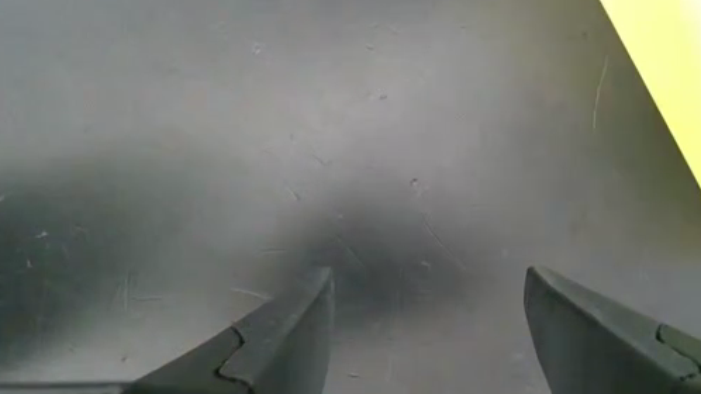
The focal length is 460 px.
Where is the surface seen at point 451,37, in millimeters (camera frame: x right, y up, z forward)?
(41, 64, 183)

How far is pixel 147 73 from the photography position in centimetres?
18.1

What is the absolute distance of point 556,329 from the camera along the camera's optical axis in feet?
0.281

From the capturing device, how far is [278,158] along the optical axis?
17.9cm

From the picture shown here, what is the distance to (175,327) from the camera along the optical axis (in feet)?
0.576

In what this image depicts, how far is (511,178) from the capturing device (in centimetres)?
17.9

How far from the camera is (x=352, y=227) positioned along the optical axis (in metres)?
0.178

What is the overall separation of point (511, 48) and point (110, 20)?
157mm

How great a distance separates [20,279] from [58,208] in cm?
2.9

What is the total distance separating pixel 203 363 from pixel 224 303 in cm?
11.7

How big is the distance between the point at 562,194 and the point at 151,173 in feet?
0.530

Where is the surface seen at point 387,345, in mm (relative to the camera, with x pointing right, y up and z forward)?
(15, -58, 175)

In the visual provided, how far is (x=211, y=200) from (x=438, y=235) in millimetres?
88

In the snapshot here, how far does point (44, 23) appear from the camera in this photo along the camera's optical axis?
0.599 ft

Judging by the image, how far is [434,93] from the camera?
0.181m

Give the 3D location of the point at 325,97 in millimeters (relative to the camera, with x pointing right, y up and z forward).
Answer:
(-9, 39, 181)

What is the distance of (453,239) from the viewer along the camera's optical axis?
17.8cm

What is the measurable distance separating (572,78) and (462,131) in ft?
0.171
